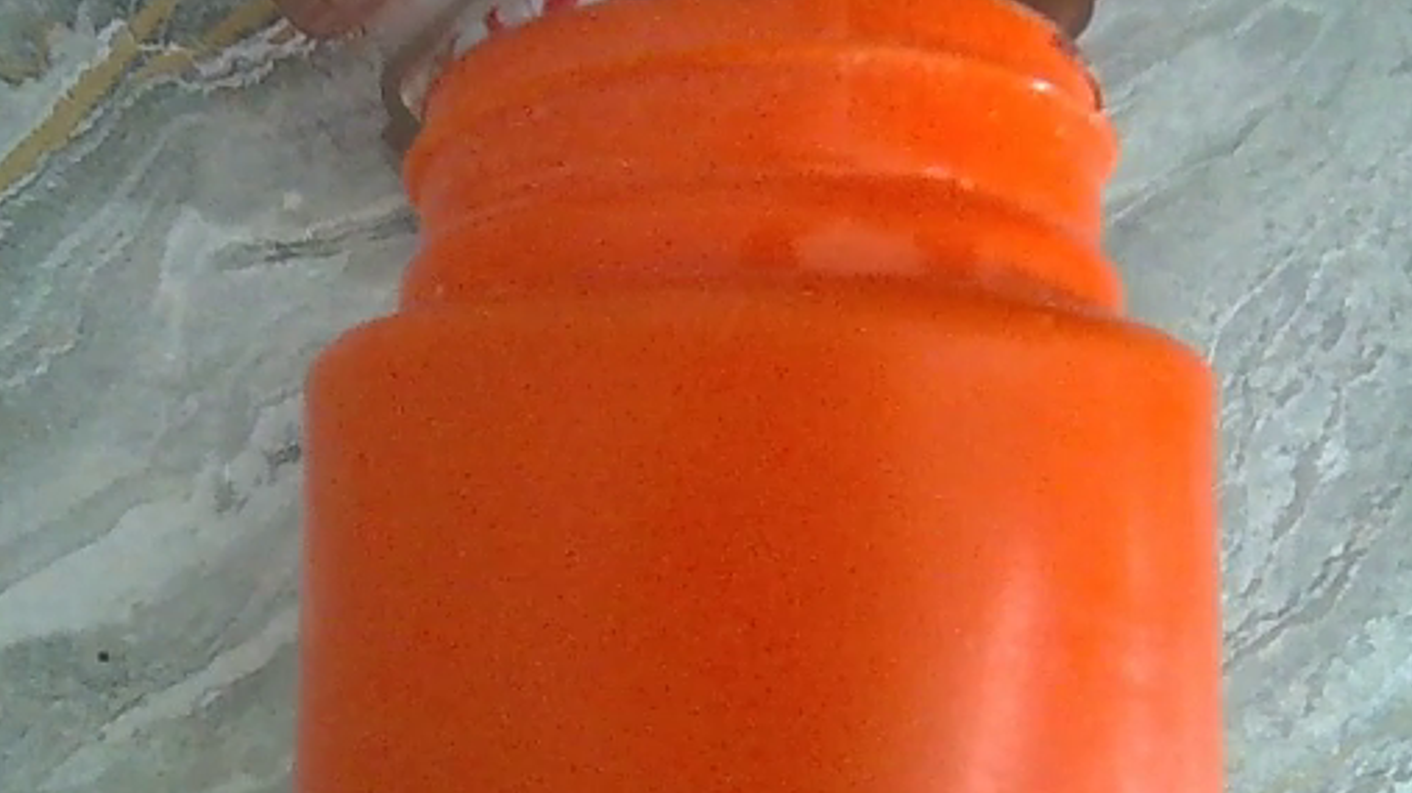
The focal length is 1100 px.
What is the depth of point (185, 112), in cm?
10.0
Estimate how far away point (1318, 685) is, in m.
0.138
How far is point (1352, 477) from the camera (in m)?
0.138
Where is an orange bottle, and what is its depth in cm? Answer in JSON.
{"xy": [761, 710], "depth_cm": 5.0}
